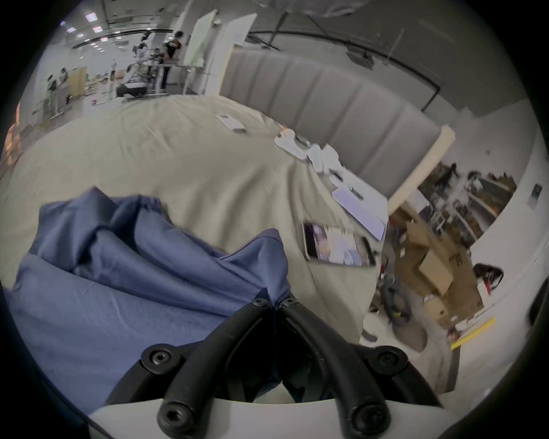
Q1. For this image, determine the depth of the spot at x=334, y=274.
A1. Relative to the camera, the spot at x=334, y=274 sits at a depth of 21.1 cm.

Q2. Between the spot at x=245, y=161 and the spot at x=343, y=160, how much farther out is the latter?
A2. The depth of the spot at x=343, y=160 minus the depth of the spot at x=245, y=161 comes out to 21.6 cm.

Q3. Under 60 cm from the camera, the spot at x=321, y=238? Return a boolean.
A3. true

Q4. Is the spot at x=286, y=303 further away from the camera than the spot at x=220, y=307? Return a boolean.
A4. false

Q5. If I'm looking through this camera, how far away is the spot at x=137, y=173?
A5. The estimated depth of the spot at x=137, y=173 from the camera is 18.8 cm.

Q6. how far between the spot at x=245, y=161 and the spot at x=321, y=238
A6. In the real scene, the spot at x=245, y=161 and the spot at x=321, y=238 are separated by 21.1 cm, point to point.

